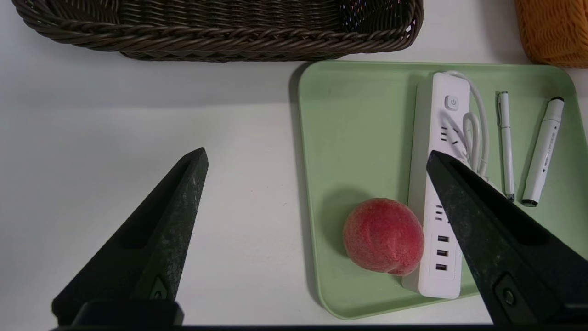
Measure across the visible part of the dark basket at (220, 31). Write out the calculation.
True span ≈ 27.6 cm
Edges: (36, 31), (419, 31)
Apparent span = 419 − 36 = 383 px
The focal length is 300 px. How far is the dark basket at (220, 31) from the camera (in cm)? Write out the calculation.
Depth = focal length × true span ÷ apparent span = 300 × 27.6 ÷ 383 = 21.6 cm
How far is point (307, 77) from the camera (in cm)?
32.1
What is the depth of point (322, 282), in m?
0.297
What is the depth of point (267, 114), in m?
0.312
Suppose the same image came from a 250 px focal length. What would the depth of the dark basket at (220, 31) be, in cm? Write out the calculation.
Depth = focal length × true span ÷ apparent span = 250 × 27.6 ÷ 383 = 18.0 cm
